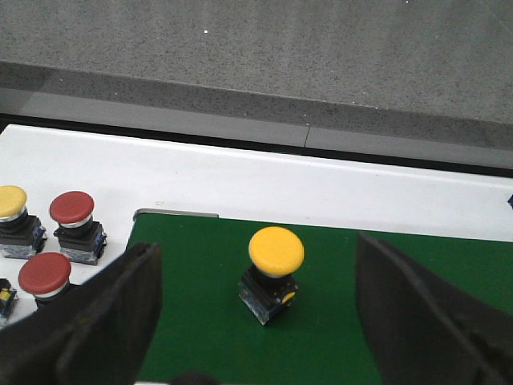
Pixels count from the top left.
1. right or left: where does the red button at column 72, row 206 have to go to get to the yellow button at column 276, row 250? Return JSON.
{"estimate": "right"}
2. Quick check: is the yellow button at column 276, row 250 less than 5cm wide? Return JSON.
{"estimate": true}
